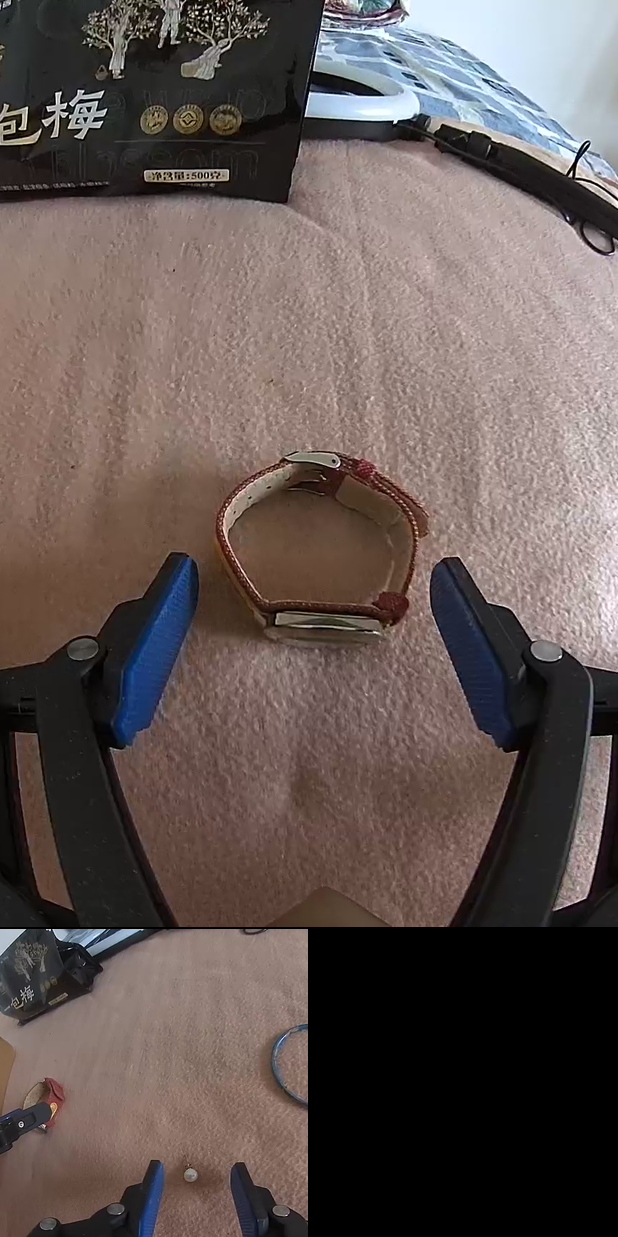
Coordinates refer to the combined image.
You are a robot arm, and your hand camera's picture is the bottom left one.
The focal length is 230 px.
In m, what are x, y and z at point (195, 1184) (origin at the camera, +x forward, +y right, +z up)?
(0.129, 0.024, -0.062)

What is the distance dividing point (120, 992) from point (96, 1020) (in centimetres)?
4.8

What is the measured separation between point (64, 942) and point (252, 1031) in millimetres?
295

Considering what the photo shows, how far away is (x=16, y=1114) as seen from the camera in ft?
0.56

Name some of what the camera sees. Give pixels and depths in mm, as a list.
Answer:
- pearl earring (190, 1174): 132 mm

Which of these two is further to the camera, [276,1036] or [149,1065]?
[149,1065]

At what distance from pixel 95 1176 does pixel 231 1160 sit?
10.6 centimetres

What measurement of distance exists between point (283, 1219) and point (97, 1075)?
0.636ft

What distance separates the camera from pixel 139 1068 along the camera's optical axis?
194 millimetres

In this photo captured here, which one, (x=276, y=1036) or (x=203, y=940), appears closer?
(x=276, y=1036)

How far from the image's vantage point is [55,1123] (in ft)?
0.71

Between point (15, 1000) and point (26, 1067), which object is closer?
point (26, 1067)

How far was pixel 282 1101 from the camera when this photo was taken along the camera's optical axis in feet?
0.41

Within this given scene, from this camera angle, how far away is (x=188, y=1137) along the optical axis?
0.14 meters

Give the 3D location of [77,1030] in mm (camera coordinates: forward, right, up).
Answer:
(282, -101, 69)

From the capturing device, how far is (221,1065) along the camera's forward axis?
158 mm

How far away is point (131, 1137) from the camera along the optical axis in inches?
6.53

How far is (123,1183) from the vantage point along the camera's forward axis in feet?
0.50
